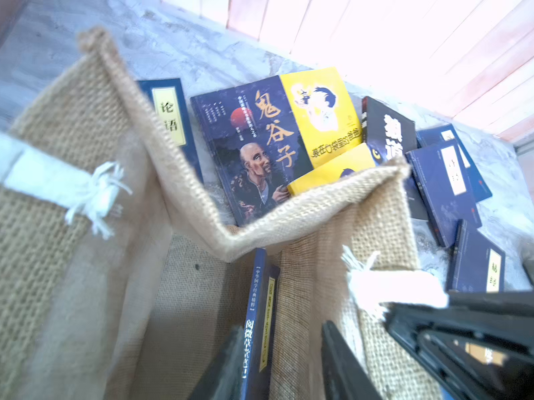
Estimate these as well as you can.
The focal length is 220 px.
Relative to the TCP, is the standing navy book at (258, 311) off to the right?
no

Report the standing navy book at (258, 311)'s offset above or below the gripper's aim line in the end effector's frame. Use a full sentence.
The gripper's vertical error to the standing navy book at (258, 311), expressed in its own frame, is 0.050 metres down.

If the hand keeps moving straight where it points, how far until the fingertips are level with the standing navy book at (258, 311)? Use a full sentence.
Along the tool axis, the standing navy book at (258, 311) sits beyond the tool tip by 0.050 metres.

